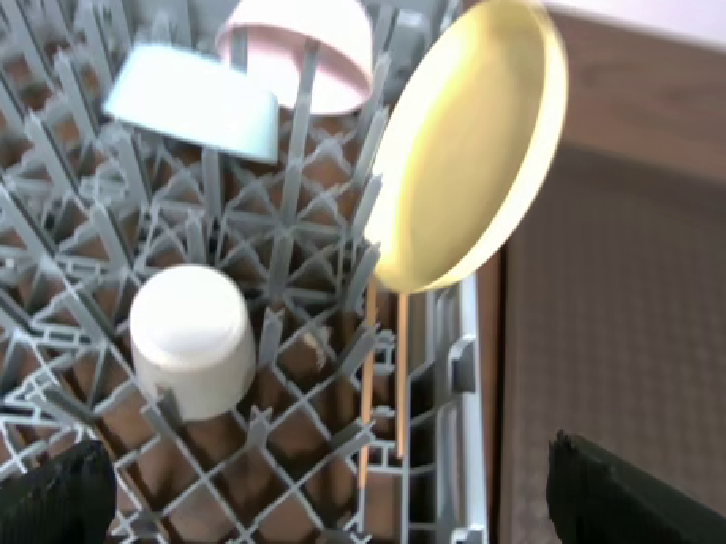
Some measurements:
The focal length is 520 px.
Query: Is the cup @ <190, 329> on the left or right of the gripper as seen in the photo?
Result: left
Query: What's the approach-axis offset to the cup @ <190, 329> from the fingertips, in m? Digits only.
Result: 0.141
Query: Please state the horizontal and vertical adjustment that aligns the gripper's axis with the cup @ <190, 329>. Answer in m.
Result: left by 0.065, down by 0.057
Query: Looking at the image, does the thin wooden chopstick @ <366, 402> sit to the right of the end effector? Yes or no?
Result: Yes
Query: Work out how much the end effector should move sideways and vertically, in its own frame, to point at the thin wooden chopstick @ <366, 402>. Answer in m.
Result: right by 0.026, down by 0.147
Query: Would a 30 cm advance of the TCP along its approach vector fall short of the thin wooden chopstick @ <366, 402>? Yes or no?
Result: No
